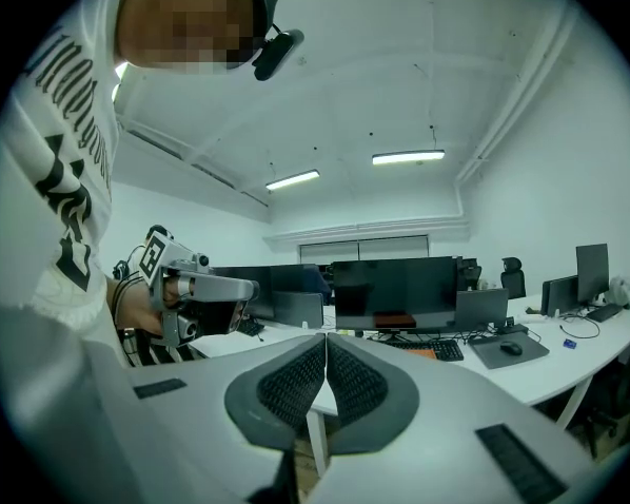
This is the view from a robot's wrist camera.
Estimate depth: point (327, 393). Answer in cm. 46.2 centimeters
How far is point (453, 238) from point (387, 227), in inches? 68.8 inches
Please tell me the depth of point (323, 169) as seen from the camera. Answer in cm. 346.7 centimeters
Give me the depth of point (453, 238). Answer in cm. 300.8 centimeters
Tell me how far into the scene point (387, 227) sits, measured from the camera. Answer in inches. 128.5 inches
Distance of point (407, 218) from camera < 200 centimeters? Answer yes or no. No
